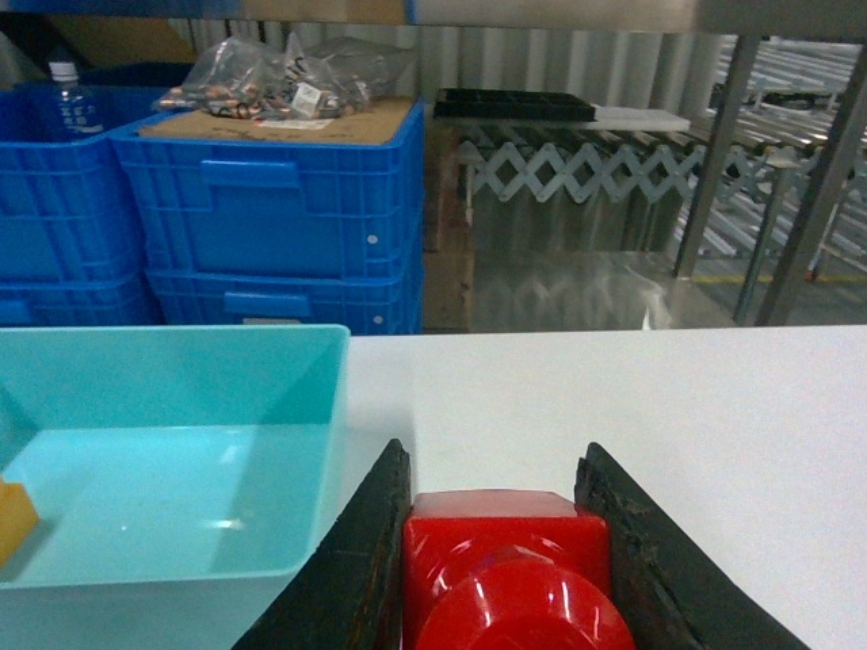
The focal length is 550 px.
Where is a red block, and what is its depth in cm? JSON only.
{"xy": [507, 568], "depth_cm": 6.8}
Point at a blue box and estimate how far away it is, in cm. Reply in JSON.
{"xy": [236, 209], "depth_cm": 62.6}
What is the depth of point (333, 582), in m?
0.066
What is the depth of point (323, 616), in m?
0.062
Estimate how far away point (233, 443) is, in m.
0.475
